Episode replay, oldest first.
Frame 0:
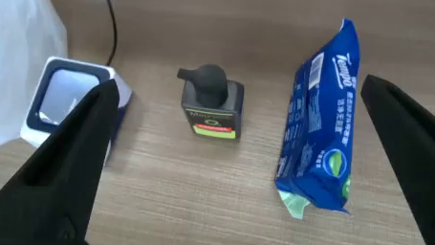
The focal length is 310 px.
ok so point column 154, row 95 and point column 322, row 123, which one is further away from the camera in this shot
point column 154, row 95
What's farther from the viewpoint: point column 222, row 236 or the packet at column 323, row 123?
point column 222, row 236
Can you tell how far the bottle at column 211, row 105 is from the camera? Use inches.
~12.1 in
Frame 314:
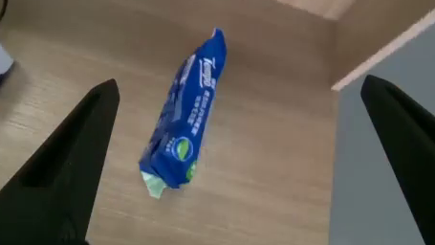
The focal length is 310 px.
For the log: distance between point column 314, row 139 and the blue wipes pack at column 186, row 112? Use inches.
~9.4 in
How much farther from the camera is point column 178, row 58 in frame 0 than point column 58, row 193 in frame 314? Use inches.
14.8 in
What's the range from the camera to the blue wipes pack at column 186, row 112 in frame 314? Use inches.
~13.8 in
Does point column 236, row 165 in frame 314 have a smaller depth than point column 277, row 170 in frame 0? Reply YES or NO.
NO
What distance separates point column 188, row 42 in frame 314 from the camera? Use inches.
~19.4 in
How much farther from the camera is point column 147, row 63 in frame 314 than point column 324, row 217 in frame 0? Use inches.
3.7 in
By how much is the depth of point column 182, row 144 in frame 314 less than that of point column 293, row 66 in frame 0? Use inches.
4.2 in
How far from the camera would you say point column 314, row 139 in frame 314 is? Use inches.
~19.5 in
